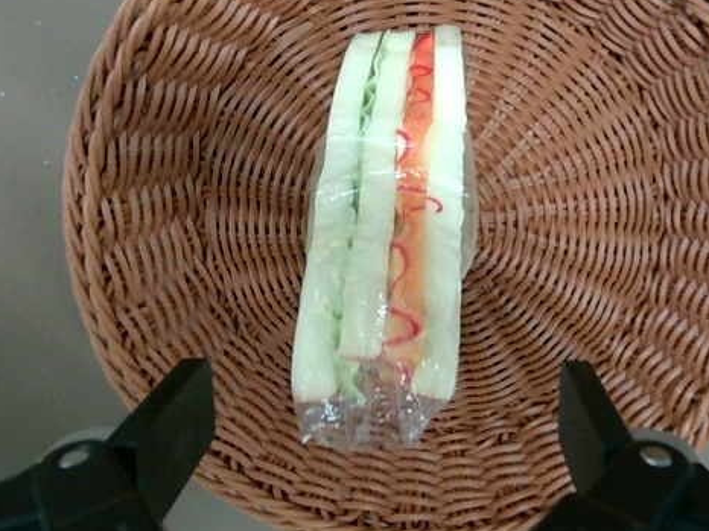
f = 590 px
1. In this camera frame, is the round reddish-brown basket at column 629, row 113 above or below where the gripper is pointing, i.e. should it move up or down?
Up
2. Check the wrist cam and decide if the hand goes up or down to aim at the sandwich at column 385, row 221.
Up
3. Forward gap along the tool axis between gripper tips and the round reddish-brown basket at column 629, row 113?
~11.8 cm
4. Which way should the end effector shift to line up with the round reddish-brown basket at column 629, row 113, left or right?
Right
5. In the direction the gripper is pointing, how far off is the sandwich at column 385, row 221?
~3.2 cm
